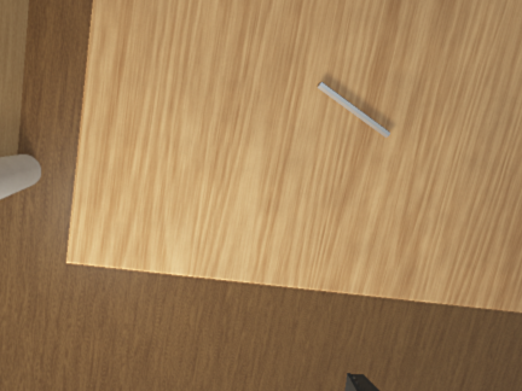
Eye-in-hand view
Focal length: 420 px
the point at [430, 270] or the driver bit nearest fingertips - The driver bit.
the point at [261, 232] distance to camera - 40.2 centimetres.
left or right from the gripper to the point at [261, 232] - Right.
